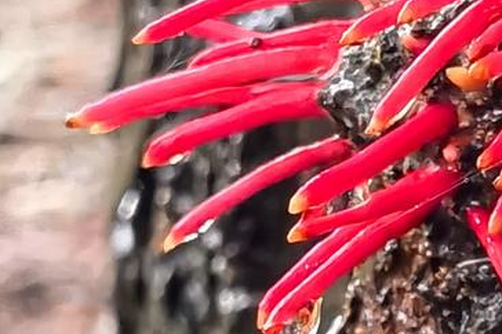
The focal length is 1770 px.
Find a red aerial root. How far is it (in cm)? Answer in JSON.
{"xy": [199, 86], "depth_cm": 18.9}
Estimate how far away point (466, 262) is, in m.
0.208
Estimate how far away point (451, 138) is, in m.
0.201
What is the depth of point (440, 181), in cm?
20.1
